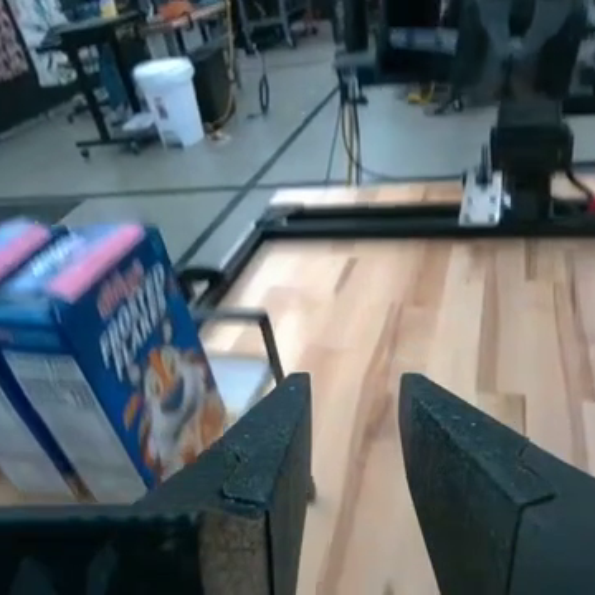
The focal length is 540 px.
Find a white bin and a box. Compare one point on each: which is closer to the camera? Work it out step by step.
White bin: at (161, 75), depth ≈ 398.1 cm
Box: at (91, 324), depth ≈ 20.3 cm
Depths: 20.3 < 398.1
Closer: box
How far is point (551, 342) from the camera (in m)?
0.52
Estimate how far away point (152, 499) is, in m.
0.06
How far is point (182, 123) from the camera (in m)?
4.20
